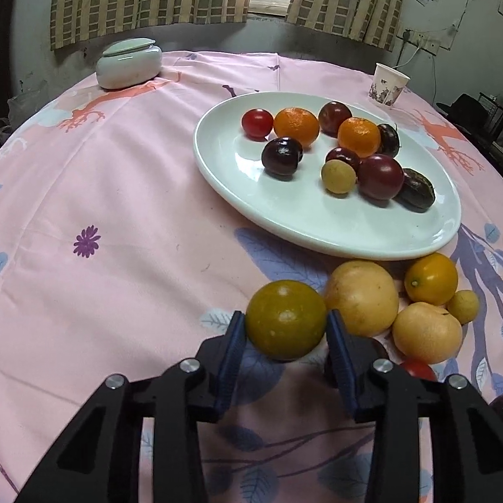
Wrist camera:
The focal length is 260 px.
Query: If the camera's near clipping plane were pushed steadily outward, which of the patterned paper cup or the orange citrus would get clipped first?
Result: the orange citrus
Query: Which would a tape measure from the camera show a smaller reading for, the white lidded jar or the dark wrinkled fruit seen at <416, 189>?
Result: the dark wrinkled fruit
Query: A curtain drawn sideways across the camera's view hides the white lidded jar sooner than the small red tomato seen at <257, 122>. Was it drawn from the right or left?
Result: left
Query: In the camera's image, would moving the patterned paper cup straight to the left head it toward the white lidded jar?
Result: yes
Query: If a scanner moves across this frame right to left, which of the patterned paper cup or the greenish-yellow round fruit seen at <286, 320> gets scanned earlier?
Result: the patterned paper cup
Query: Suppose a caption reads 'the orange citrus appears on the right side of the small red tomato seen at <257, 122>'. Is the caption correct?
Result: yes
